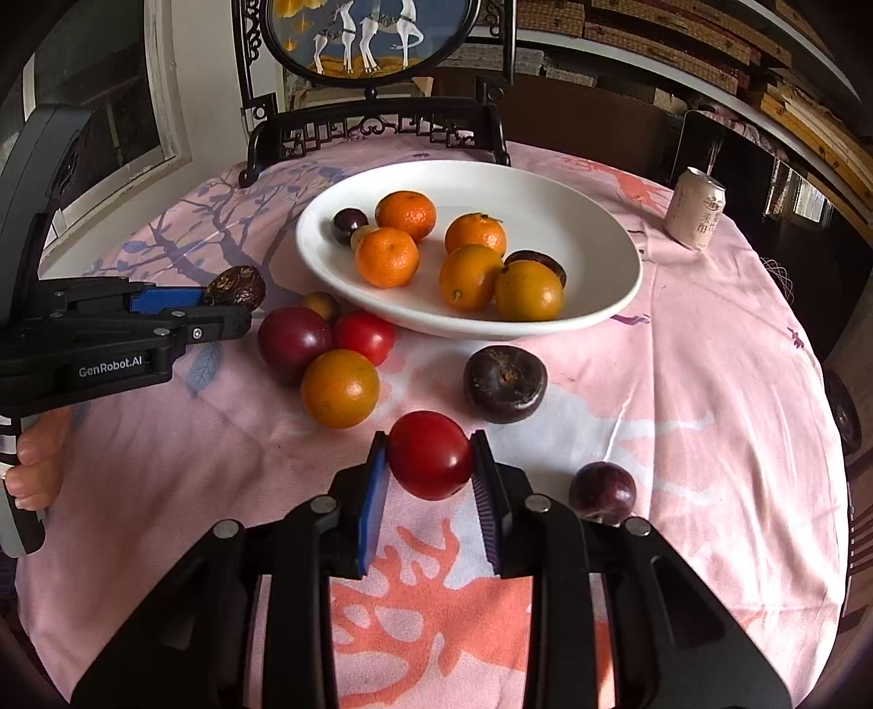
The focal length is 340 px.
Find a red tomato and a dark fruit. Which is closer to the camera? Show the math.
Red tomato: pixel (430, 456), depth ≈ 10.6 cm
Dark fruit: pixel (505, 383), depth ≈ 15.1 cm
Comparison: 10.6 < 15.1
Closer: red tomato
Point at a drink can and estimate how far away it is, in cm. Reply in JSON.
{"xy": [696, 216], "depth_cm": 26.5}
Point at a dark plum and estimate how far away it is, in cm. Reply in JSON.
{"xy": [603, 487], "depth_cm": 11.3}
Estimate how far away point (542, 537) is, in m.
0.068
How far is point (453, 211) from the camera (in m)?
0.288
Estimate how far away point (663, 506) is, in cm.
12.2
